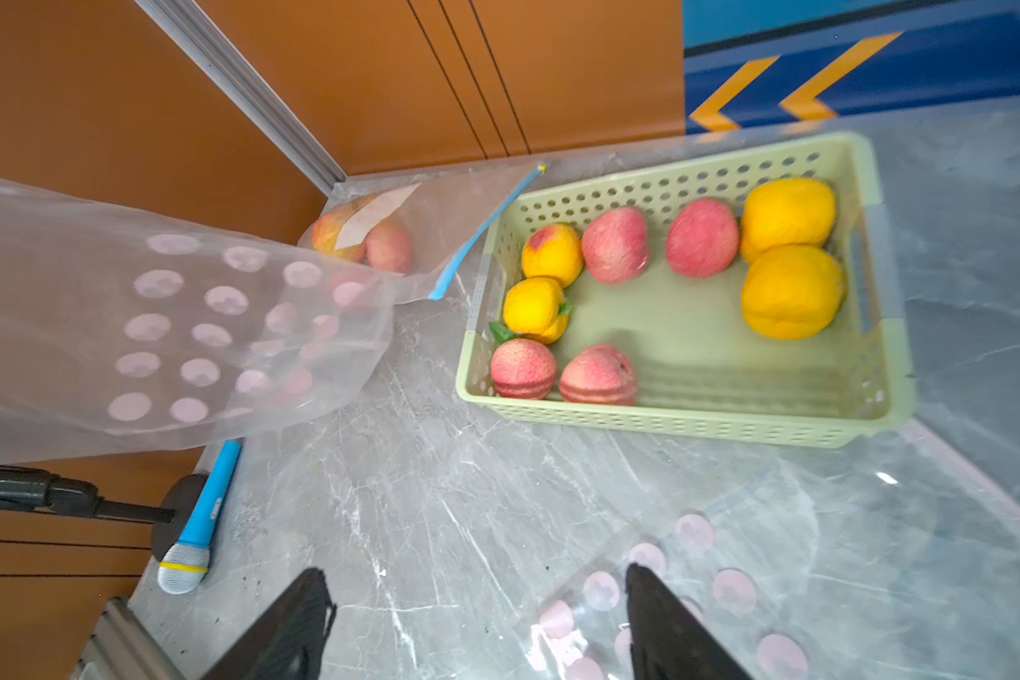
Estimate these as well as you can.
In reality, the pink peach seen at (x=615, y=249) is 6 cm wide.
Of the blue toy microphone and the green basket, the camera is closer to the green basket.
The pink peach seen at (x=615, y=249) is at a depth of 37 cm.
